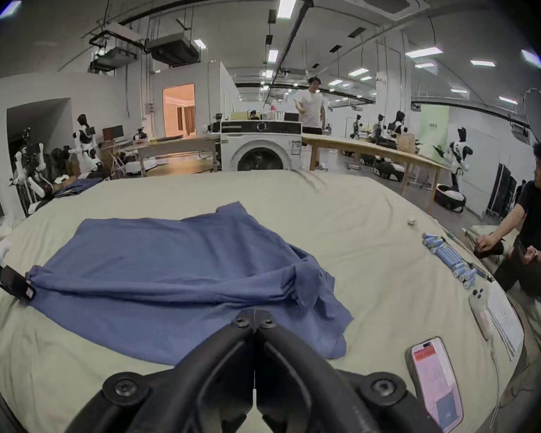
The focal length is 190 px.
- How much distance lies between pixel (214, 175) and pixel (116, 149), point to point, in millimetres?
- 4340 mm
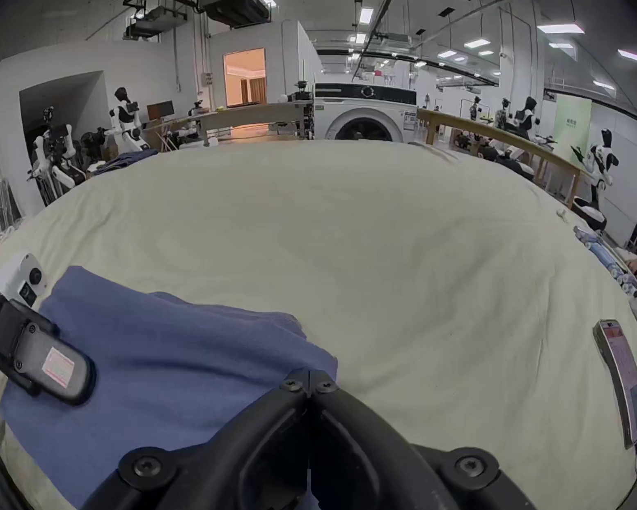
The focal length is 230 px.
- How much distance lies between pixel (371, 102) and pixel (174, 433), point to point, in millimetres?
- 1447 mm
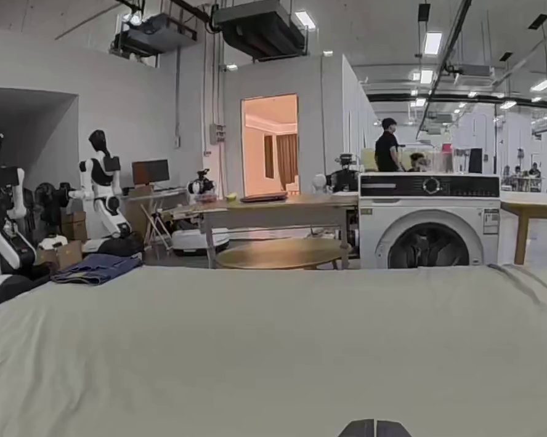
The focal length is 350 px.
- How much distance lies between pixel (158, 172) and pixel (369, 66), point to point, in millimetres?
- 5738 mm
